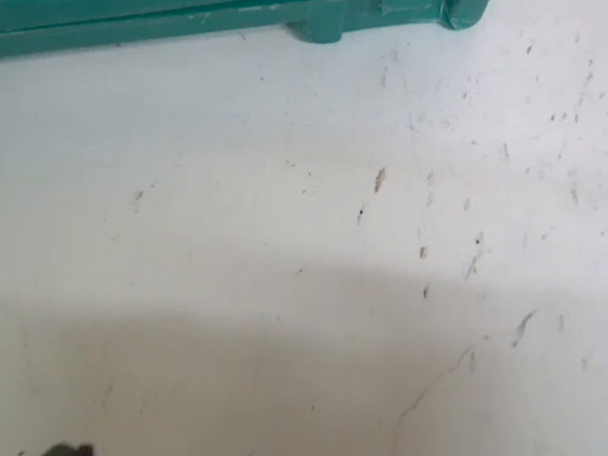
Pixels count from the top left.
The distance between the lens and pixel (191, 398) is 0.149 metres.
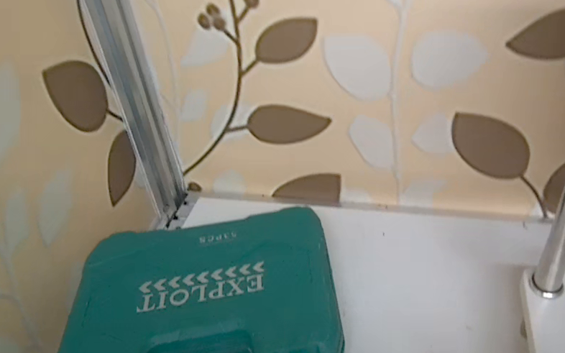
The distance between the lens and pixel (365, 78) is 0.553 metres.
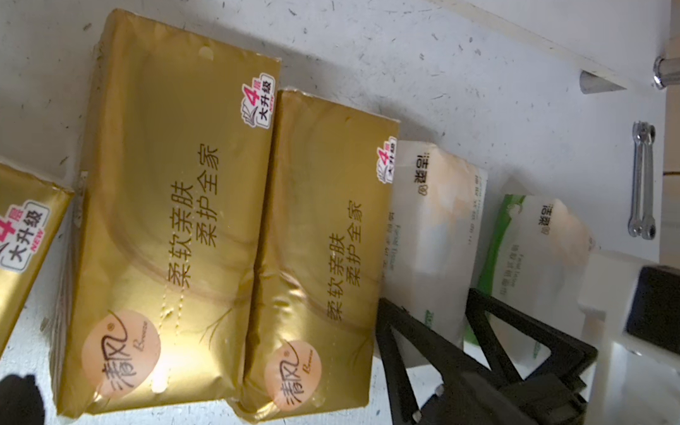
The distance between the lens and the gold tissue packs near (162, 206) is 0.164 metres.
